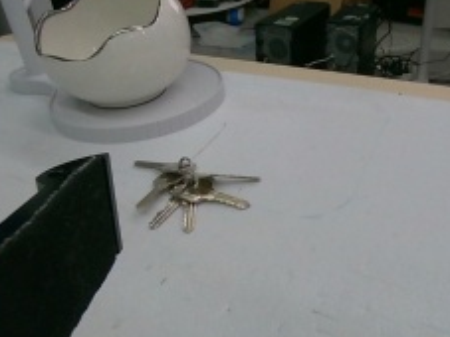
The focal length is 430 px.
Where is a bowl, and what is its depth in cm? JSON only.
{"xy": [113, 40], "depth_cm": 33.7}
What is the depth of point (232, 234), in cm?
26.6
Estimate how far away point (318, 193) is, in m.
0.298
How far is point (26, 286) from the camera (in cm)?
6.1
